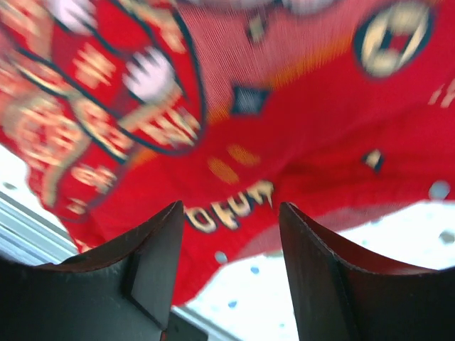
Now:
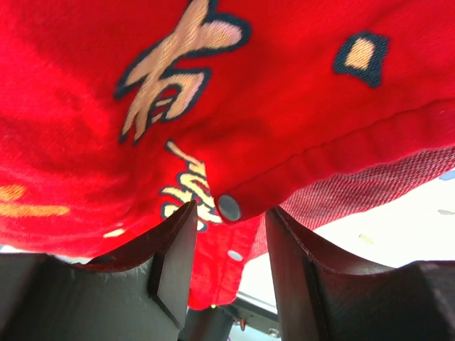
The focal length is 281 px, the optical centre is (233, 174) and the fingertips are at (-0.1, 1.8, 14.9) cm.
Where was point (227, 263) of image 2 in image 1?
[207, 265]
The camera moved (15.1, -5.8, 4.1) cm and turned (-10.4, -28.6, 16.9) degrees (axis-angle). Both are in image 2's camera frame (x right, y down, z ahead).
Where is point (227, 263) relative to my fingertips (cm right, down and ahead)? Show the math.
Same point in image 1: (207, 265)
Lens distortion: small
Corrected for the turn = (207, 265) rotated by (10.4, 28.6, -16.9) degrees = (373, 199)
Shift in x = 373 - 227 = 146 px
Pixels from centre = 373 - 233 = 140 px
Depth = (focal length * move right - pixels from centre * move ahead) / shift = (281 * 15.1 - 140 * 4.1) / 146 = (4243.1 - 574) / 146 = 3669.1 / 146 = 25.1 cm
Right of the camera = (x - centre x) * depth / focal length = (227 - 233) * 25.1 / 281 = -0.5 cm
Down from the camera = (y - centre y) * depth / focal length = (263 - 174) * 25.1 / 281 = 7.9 cm
From the fingertips = (right, down, depth) - fingertips = (-0.5, 7.9, 25.1) - (-0.1, 1.8, 14.9) = (-0.4, 6.1, 10.2) cm
Would the fingertips close on that exact spot? no
